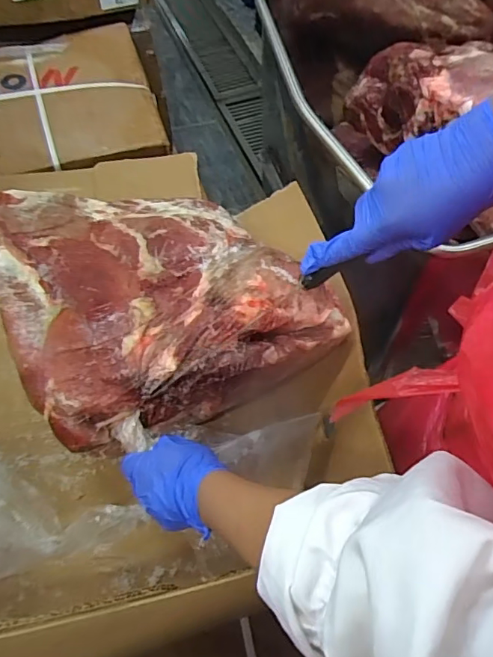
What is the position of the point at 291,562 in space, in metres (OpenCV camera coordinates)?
(0.024, 0.126, 0.265)

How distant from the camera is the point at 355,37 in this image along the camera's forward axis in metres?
1.169

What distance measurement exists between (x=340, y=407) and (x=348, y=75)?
110.4cm

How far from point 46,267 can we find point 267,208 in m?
0.352

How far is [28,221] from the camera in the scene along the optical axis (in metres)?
0.649

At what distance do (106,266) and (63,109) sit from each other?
0.473 metres

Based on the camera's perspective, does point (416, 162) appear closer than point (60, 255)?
Yes

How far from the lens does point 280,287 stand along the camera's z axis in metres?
0.528

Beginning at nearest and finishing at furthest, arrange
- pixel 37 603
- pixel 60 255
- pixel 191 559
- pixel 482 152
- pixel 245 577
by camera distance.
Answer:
1. pixel 482 152
2. pixel 245 577
3. pixel 37 603
4. pixel 191 559
5. pixel 60 255

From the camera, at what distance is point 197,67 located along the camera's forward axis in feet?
6.189

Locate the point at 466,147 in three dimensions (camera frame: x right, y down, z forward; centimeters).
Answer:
(14.5, -11.9, 33.0)

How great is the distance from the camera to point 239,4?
2.096 meters

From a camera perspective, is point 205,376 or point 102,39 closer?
point 205,376

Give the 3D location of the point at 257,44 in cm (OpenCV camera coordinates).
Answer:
(4.4, -107.8, 194.9)

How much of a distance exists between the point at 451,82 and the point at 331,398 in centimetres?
57.0

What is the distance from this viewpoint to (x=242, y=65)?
1900 millimetres

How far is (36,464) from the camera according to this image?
1.877 feet

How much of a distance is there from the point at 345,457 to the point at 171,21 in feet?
6.592

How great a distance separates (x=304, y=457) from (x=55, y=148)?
67.7cm

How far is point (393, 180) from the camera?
356mm

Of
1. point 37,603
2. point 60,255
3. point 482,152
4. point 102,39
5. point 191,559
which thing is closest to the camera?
point 482,152

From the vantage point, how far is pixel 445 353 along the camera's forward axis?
0.993m

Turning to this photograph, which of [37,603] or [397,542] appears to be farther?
[37,603]
